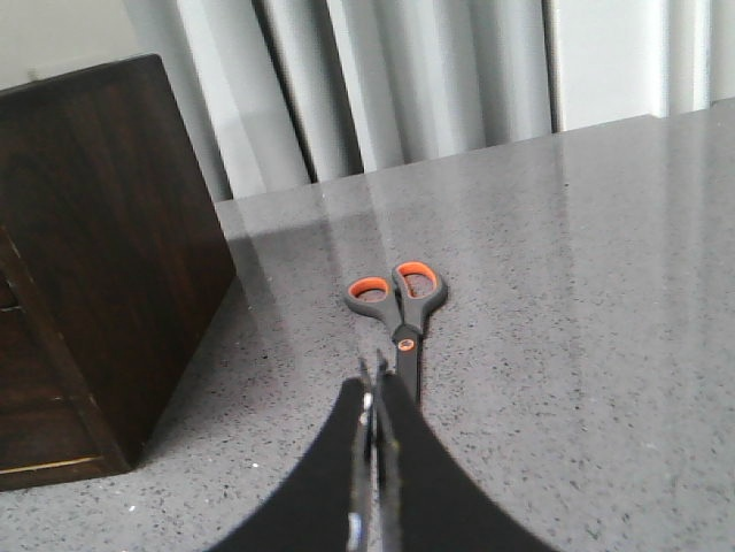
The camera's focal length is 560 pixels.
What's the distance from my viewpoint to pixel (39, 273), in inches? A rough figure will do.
about 11 in

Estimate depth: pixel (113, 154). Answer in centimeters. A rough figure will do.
about 36 cm

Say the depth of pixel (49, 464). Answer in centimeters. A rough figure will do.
about 32 cm

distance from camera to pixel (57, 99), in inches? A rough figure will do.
about 12 in

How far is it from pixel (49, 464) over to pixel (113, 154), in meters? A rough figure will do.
about 0.19 m

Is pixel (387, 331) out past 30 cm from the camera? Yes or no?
yes

